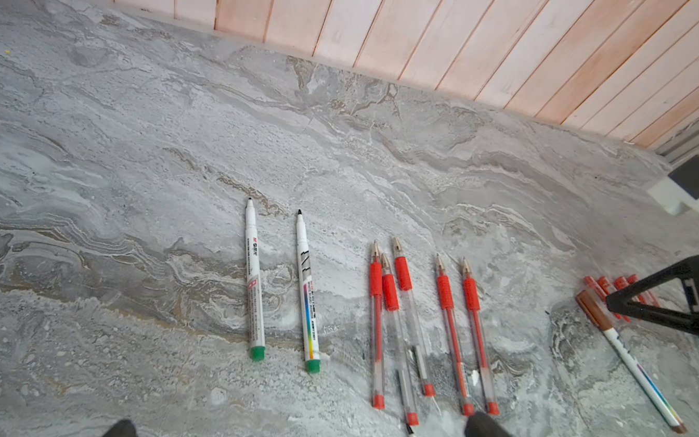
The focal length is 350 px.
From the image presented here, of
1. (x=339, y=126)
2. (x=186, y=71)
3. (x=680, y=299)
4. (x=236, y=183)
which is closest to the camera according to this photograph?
(x=236, y=183)

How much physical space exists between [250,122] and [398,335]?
0.244 metres

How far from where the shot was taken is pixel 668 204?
0.367 metres

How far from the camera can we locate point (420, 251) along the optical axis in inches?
14.41

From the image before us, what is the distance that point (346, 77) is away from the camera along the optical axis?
0.477m

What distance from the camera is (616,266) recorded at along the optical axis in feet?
1.635

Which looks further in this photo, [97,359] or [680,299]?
[680,299]

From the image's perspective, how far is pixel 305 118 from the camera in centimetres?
40.0

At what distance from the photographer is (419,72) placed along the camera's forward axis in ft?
1.872

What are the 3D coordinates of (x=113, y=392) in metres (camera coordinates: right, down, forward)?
(-0.145, 0.100, 0.193)

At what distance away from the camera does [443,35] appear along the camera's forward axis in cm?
53.3

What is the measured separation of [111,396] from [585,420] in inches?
15.43

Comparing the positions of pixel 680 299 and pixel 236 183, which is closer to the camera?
pixel 236 183

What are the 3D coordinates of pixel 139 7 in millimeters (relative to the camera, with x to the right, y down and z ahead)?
(-261, -244, 410)

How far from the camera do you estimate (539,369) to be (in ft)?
1.150

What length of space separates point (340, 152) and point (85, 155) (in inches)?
9.63

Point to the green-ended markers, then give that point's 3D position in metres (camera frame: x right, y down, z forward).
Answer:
(254,285), at (-0.074, 0.048, 0.260)

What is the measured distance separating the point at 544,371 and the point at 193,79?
1.447 feet
